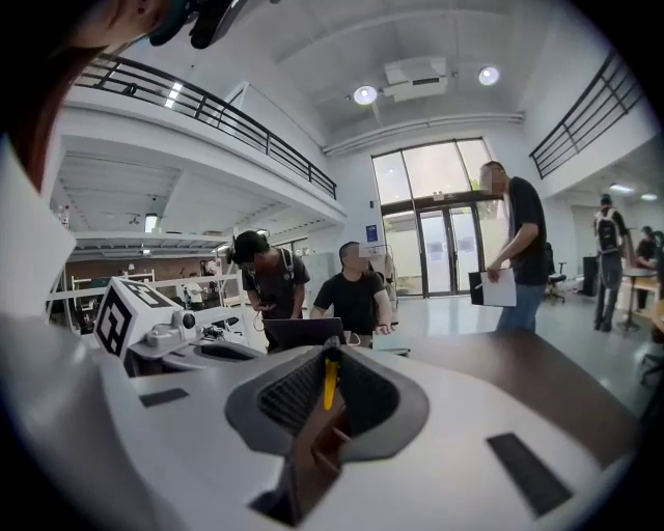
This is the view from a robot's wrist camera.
* **point [448, 204] camera range (centimeters):** 307
* **depth at point [311, 270] (centimeters):** 384
* **depth of point [357, 128] (centimeters):** 341
* **depth reading for point [288, 186] (centimeters):** 222
* **proximity winner point [311, 235] vs point [445, 355]:** point [445, 355]
* **depth to point [307, 225] (centimeters):** 424
* **point [311, 270] ↔ point [288, 186] distance (centimeters):** 210
